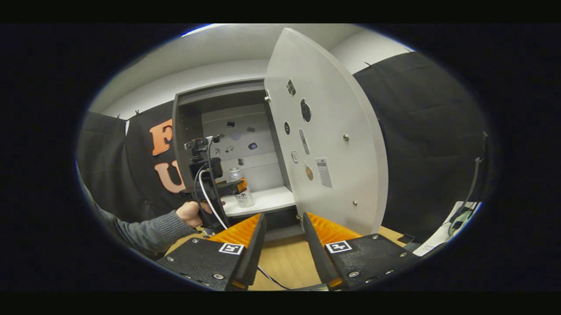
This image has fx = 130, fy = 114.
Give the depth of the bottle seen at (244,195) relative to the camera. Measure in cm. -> 55.8 centimetres
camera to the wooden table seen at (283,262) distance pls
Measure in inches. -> 17.7 inches
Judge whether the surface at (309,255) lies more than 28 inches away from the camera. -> No
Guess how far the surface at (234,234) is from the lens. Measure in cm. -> 9.9 centimetres
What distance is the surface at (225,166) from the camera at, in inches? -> 30.5 inches
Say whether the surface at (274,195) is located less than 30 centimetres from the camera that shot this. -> No
